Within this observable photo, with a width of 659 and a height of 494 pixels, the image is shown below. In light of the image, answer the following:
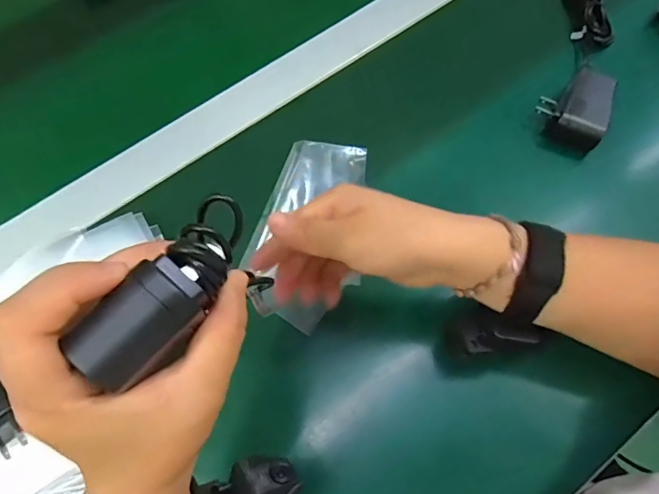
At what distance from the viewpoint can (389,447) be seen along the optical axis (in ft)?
1.170

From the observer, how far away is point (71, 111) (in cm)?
55.0

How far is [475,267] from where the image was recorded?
0.265 metres

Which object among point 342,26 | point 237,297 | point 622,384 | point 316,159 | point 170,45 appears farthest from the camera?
point 170,45

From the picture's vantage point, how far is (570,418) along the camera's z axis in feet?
1.065

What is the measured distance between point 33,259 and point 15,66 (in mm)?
256

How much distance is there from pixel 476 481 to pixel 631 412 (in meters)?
0.121

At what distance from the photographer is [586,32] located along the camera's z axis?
17.95 inches

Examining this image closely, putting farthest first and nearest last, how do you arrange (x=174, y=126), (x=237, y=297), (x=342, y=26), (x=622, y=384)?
(x=342, y=26) > (x=174, y=126) > (x=622, y=384) > (x=237, y=297)

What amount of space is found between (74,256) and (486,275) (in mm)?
324

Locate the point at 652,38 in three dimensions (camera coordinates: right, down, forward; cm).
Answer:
(34.8, -22.4, 49.4)

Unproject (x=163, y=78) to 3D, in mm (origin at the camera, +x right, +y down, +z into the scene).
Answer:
(-204, -207, 581)

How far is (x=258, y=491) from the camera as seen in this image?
215 millimetres

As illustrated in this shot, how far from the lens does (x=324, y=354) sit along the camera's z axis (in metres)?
0.371

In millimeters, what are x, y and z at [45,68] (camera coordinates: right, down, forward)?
(-314, -197, 529)

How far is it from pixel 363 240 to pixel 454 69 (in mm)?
451

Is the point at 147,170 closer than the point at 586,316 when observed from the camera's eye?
No

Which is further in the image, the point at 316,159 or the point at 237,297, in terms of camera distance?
the point at 316,159

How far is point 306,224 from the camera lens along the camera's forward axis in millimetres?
261

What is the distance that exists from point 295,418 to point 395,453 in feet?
0.273

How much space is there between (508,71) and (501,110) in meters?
0.049

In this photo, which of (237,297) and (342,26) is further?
(342,26)

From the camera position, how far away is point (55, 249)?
0.386 m
